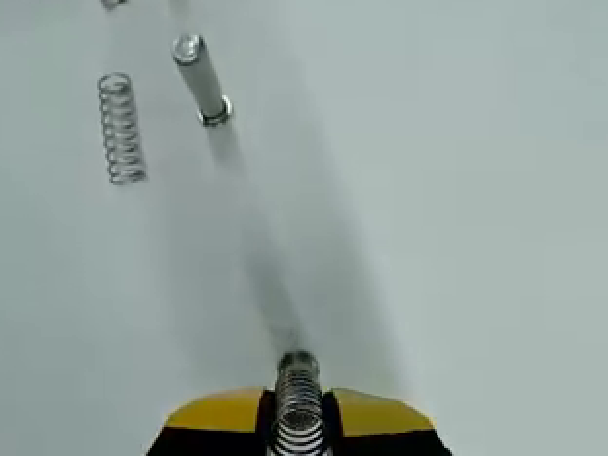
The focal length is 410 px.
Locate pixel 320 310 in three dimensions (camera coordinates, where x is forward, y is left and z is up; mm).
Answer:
(168, -7, -34)

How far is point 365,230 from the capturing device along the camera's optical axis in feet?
0.573

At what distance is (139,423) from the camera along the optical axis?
154 mm

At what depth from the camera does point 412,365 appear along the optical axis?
165mm

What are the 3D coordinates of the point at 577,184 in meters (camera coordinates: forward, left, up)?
(0.187, -0.147, 0.023)

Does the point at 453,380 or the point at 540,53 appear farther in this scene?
the point at 540,53

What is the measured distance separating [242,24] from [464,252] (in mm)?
154

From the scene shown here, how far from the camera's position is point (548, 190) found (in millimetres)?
184

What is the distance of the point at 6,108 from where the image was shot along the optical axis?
0.177 metres

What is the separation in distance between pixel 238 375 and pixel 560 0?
30.1 centimetres

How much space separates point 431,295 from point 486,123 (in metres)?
0.090

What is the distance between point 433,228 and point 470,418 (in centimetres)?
8.8

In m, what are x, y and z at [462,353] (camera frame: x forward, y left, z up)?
(0.167, -0.070, -0.055)

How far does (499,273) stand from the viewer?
0.175 metres

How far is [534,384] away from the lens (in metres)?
0.166

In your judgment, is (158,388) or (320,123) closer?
(158,388)

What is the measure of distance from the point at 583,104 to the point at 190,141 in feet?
0.724

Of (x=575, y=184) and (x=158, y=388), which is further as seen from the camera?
(x=575, y=184)

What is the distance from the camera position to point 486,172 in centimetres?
18.4

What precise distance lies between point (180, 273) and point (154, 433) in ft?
0.235

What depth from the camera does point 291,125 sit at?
182 millimetres
